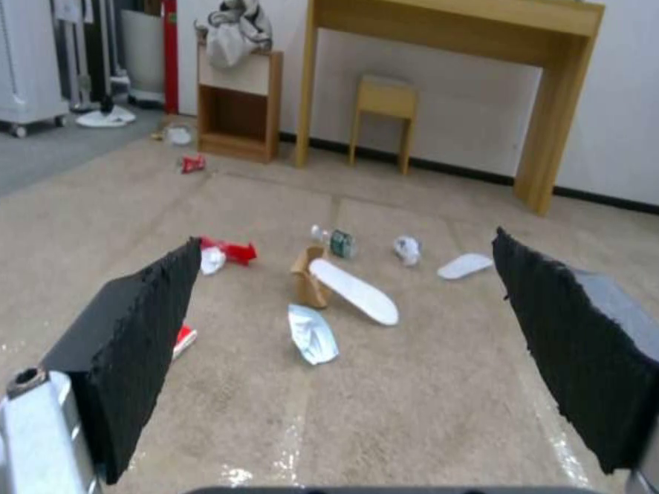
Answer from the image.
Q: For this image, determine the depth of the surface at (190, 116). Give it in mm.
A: about 2381 millimetres
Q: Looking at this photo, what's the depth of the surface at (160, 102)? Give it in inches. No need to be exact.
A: about 102 inches
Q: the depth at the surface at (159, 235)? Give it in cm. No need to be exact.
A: about 118 centimetres
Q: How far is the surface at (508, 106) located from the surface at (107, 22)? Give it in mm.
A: about 2580 millimetres
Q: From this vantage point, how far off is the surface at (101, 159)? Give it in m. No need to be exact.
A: about 1.67 metres
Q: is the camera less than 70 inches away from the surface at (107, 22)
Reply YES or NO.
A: NO
